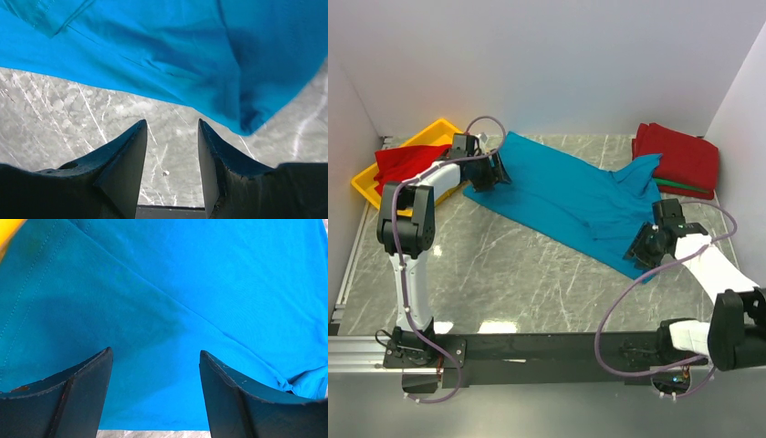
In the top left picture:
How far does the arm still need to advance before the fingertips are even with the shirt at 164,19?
~64 millimeters
